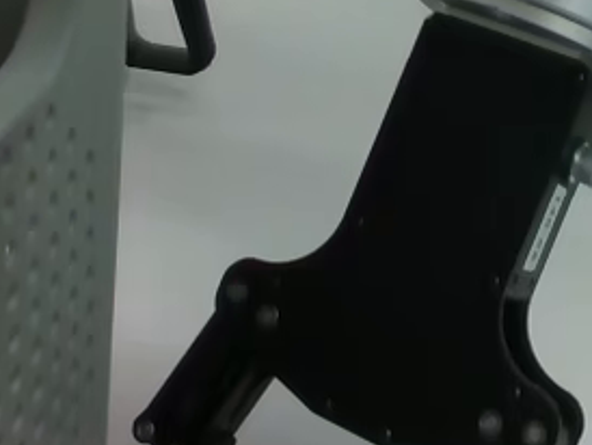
**Question:** what depth is pixel (564, 29) at
Round it.
**Answer:** Roughly 10 in.

**Question:** Compare pixel (392, 78) with pixel (22, 217): which one is closer to the camera?
**Answer:** Pixel (22, 217) is closer.

**Question:** Measure how far pixel (564, 29) and pixel (22, 217) are from each other. Round it.
**Answer:** approx 4 in

**Question:** Pixel (160, 249) is how far from the camera? Round it.
**Answer:** Looks like 19 in.

**Question:** Depth of pixel (249, 249) from the viewer? Round it.
**Answer:** Approximately 19 in.

**Question:** distance from camera to pixel (515, 331)? Round it.
**Answer:** I'd estimate 11 in.

**Question:** What depth would a depth sensor at the camera report for pixel (366, 277)? Round it.
**Answer:** Approximately 11 in.

**Question:** Pixel (515, 331) is how far from pixel (249, 249)? Round it.
**Answer:** It's about 9 in.

